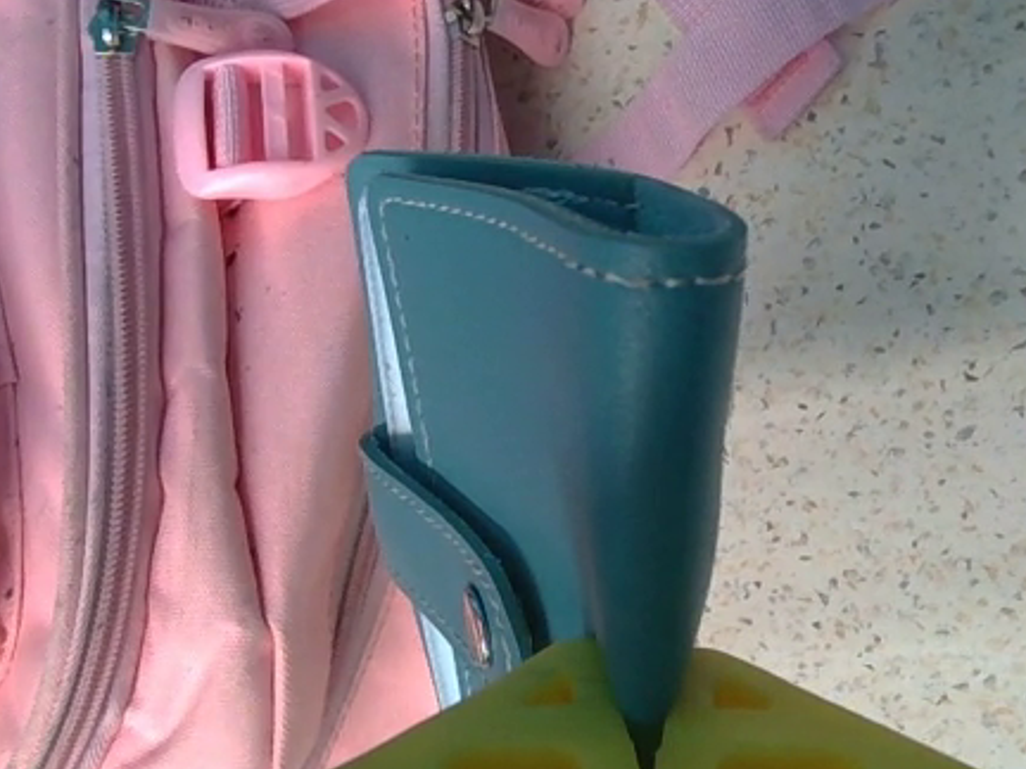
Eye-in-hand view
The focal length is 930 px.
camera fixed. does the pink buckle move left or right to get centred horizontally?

Right

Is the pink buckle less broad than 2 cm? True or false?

False

